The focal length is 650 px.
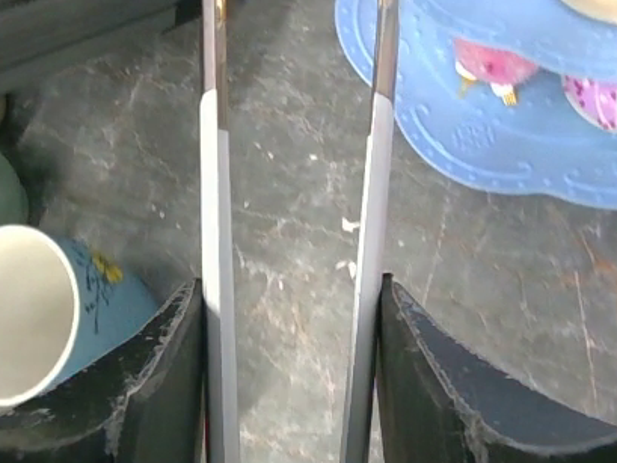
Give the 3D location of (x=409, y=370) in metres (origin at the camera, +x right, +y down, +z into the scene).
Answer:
(0.015, 0.021, 0.099)

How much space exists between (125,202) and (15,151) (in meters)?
0.097

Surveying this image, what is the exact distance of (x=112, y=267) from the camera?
335mm

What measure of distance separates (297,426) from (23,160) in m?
0.255

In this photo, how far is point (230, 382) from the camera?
0.127 metres

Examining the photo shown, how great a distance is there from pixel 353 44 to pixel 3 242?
210 mm

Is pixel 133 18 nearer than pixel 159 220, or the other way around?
pixel 133 18

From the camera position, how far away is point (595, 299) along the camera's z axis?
33.0 centimetres

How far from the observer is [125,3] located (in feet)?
1.044

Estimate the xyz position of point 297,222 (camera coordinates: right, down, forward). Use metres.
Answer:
(-0.006, -0.005, 0.378)

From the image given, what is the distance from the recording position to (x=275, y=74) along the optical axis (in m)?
0.398

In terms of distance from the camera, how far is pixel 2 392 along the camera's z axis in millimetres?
302

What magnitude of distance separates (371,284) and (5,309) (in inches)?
10.78

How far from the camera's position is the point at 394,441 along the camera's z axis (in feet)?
0.356

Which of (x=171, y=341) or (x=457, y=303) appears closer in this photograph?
(x=171, y=341)

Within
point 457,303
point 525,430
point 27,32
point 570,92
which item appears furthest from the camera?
point 457,303

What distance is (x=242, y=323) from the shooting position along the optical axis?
378mm

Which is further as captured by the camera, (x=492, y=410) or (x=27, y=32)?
(x=27, y=32)

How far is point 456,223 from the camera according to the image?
35.4 centimetres

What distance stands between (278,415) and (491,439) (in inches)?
12.39

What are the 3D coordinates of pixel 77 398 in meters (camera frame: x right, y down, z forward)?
(-0.029, 0.021, 0.083)

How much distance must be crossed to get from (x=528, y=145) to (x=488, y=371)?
10.77 inches

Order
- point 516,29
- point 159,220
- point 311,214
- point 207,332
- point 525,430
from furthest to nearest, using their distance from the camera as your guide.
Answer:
point 159,220 > point 311,214 > point 516,29 > point 207,332 > point 525,430
